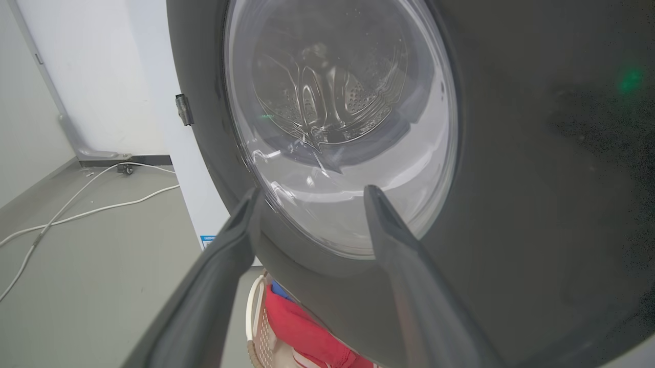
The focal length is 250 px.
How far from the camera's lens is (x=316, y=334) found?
413mm

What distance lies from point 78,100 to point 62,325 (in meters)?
0.813

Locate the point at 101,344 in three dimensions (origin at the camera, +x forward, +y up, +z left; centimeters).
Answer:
(50.6, -35.4, 47.0)

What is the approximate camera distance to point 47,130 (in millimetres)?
874

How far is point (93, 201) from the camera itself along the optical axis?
0.898 m

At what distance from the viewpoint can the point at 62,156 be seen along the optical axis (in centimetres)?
94.5

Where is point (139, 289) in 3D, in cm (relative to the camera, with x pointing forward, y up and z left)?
(61.8, -28.1, 46.1)

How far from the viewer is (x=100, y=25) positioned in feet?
2.600

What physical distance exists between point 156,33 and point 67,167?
1047 millimetres

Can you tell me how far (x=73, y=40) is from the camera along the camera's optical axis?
2.647 ft

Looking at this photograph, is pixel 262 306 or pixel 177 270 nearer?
pixel 262 306

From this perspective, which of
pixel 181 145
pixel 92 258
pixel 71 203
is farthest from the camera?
pixel 71 203

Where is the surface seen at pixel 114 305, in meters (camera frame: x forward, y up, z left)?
(0.580, -0.306, 0.499)

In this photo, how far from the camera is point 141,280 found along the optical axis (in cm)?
63.8

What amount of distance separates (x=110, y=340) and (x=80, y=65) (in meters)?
0.916

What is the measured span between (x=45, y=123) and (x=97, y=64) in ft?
0.960

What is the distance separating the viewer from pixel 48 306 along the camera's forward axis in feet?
1.859

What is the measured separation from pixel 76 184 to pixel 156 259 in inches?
24.92

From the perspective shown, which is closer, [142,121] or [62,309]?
[62,309]

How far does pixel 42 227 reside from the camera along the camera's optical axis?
779 mm

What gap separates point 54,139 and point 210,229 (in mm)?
873

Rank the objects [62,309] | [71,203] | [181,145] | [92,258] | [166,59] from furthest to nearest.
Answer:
[71,203] > [92,258] > [62,309] > [181,145] > [166,59]

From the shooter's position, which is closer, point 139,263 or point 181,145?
point 181,145
